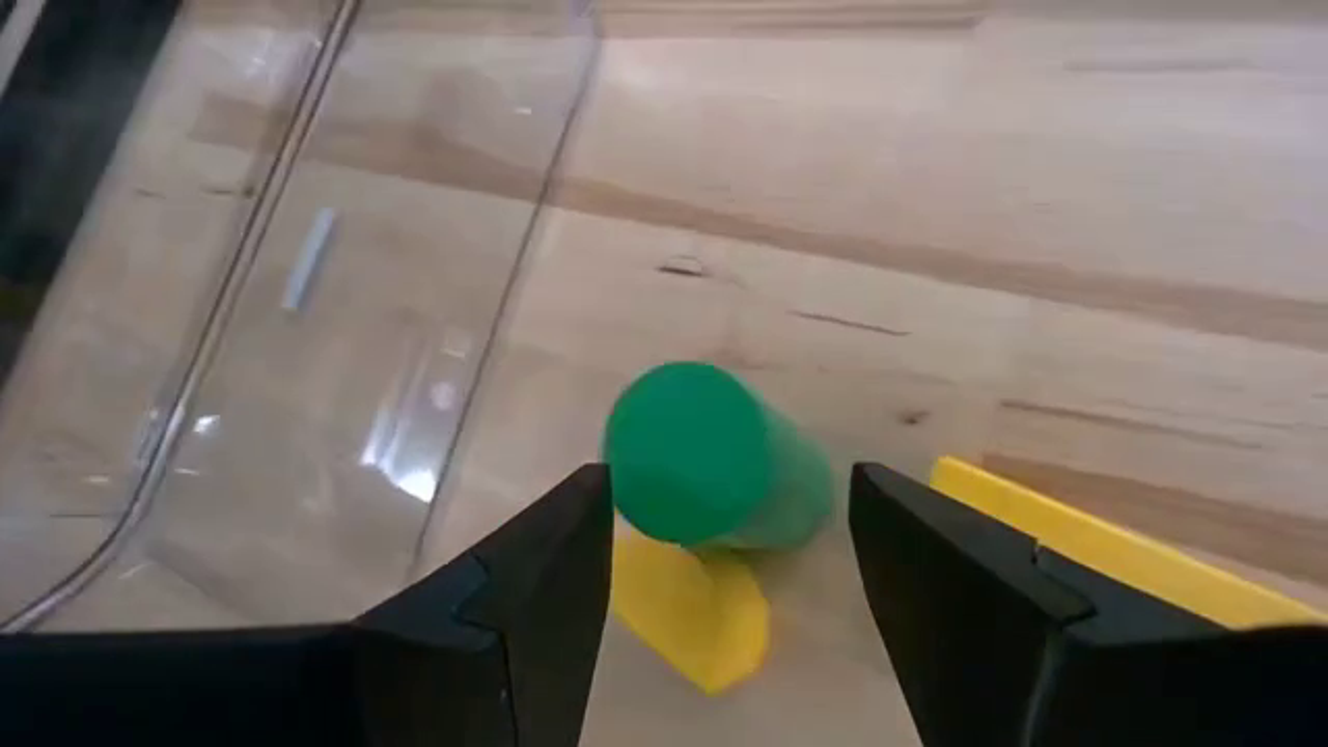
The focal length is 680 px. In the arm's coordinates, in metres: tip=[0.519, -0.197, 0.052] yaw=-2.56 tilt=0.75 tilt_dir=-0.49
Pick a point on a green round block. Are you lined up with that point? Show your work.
Green round block: at (716, 457)
Where the gripper would land if it went straight down: (739, 488)
Offset right in the image ≈ -0.003 m
Offset up in the image ≈ 0.004 m
Image right, in the arm's axes = (cos(yaw), sin(yaw)) = (cos(-2.56), sin(-2.56)) = (-0.836, -0.549)
Image up, in the arm's axes = (-sin(yaw), cos(yaw)) = (0.549, -0.836)
Move = offset right × image right + offset up × image up = -0.003 × (-0.836, -0.549) + 0.004 × (0.549, -0.836) = (0.005, -0.002) m
Goal = tip + move = (0.519, -0.197) + (0.005, -0.002) = (0.524, -0.199) m
Distance to move = √(0.005² + (-0.002)²) = 0.005 m
Lined up (within 0.02 m)? 0.005 < 0.02, so yes
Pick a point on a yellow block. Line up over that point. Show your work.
Yellow block: at (685, 611)
Where the gripper would land if it went straight down: (739, 488)
Offset right in the image ≈ -0.030 m
Offset up in the image ≈ -0.022 m
Image right, in the arm's axes = (cos(yaw), sin(yaw)) = (cos(-2.56), sin(-2.56)) = (-0.836, -0.549)
Image up, in the arm's axes = (-sin(yaw), cos(yaw)) = (0.549, -0.836)
Move = offset right × image right + offset up × image up = -0.030 × (-0.836, -0.549) + (-0.022) × (0.549, -0.836) = (0.013, 0.035) m
Goal = tip + move = (0.519, -0.197) + (0.013, 0.035) = (0.532, -0.162) m
Distance to move = √(0.013² + 0.035²) = 0.037 m
Lined up before moving (within 0.02 m)? 0.037 ≥ 0.02, so no
